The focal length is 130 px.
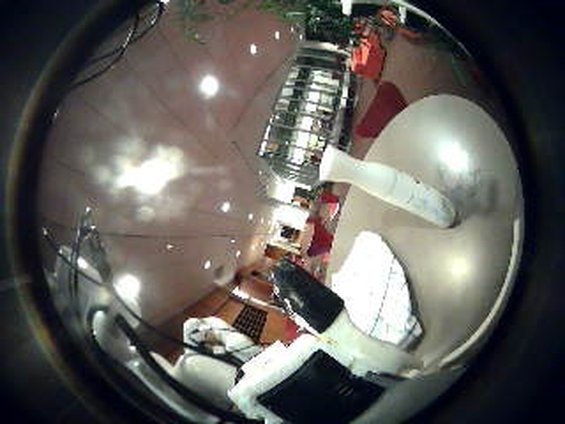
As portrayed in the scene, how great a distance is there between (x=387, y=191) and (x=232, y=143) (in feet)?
11.587

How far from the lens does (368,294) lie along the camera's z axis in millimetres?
287

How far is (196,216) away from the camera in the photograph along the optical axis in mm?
2619

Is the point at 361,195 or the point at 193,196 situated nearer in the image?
the point at 361,195

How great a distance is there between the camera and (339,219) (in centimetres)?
87.6

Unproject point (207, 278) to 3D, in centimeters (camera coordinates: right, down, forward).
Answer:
(-214.9, 204.1, 335.5)

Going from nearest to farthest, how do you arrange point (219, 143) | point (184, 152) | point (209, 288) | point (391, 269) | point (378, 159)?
1. point (391, 269)
2. point (378, 159)
3. point (184, 152)
4. point (219, 143)
5. point (209, 288)

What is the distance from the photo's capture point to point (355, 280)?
14.97 inches

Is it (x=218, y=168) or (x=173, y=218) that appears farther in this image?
(x=218, y=168)

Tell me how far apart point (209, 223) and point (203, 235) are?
32.9 centimetres

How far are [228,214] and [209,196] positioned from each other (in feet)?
3.292

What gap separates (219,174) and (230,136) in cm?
93.8

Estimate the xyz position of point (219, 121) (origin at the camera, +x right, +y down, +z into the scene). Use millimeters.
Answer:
(-1307, -1872, 2402)

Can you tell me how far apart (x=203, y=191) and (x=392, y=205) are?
307.5cm

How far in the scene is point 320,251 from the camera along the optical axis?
5.394ft

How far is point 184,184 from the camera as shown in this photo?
2132 millimetres

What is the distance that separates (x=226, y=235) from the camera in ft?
12.738

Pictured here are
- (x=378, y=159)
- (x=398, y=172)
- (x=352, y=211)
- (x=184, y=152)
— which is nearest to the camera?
(x=398, y=172)

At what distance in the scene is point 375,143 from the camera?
54.9cm

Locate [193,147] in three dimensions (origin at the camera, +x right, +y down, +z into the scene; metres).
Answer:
(-1.606, -1.118, 2.060)

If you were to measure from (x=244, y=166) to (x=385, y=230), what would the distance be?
3951mm

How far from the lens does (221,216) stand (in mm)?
3431

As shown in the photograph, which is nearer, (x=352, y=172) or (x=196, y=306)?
(x=352, y=172)
